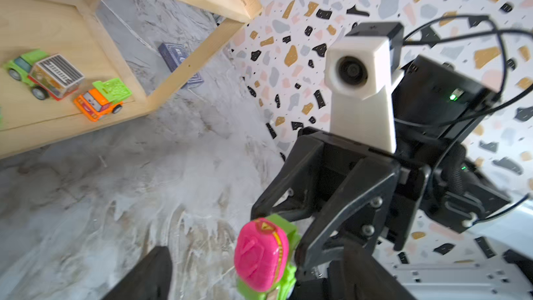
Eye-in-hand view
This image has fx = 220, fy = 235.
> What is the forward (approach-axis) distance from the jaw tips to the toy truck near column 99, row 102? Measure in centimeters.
16.5 cm along the approach axis.
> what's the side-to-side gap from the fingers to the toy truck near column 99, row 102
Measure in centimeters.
About 17.0 cm left, I think.
